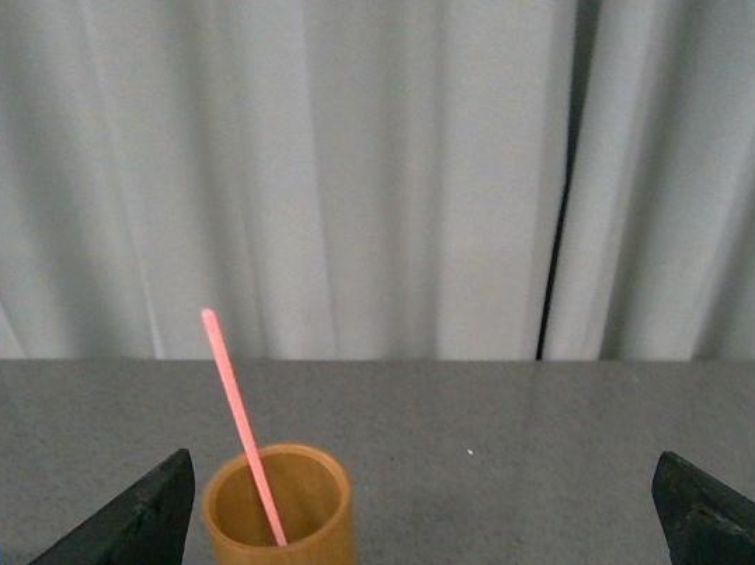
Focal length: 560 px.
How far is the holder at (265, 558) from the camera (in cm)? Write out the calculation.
True size ~ 6.9 cm
Endpoints: (217, 562), (354, 553)
Apparent size = sqrt((354 - 217)**2 + (562 - 553)**2) = 137 px
Distance = focal length * true size / apparent size = 560 * 6.9 / 137 = 28.2 cm
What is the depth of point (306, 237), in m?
0.57
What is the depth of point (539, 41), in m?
0.47
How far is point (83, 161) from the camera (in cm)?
58.2
